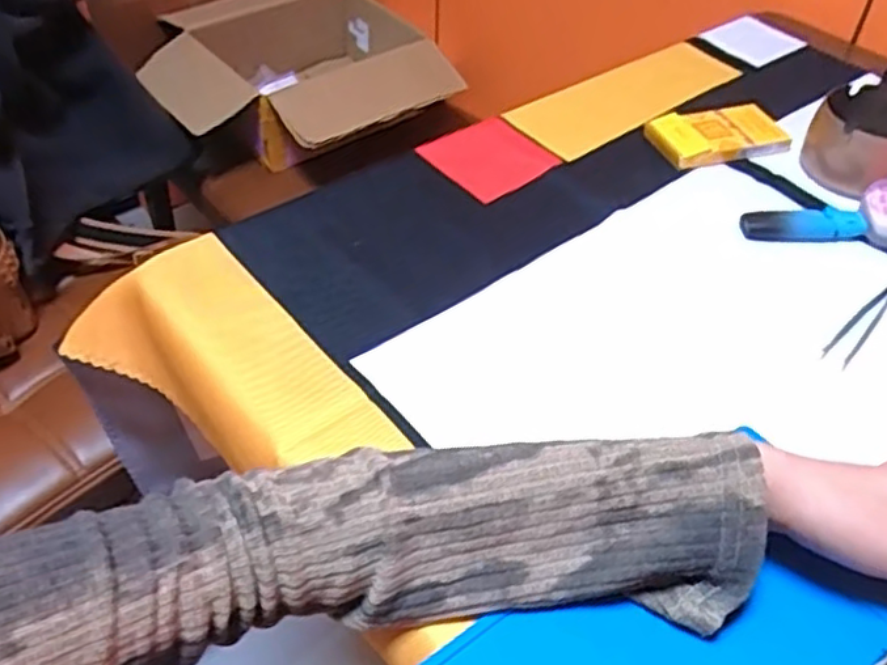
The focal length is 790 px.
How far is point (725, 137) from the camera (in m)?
0.620
